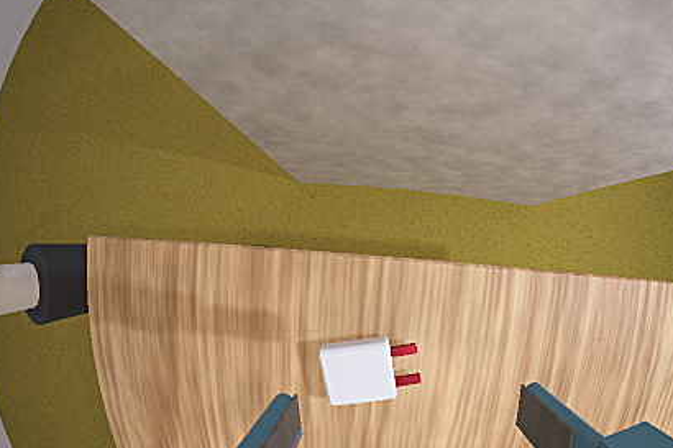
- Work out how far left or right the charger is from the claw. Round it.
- 2 cm to the left
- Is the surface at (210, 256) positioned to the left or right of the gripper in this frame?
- left
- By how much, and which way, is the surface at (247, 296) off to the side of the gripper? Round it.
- 10 cm to the left
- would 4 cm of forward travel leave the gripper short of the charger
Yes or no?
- yes
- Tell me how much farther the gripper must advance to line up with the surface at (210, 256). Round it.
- 9 cm
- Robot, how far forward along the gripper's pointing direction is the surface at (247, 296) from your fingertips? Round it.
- 9 cm
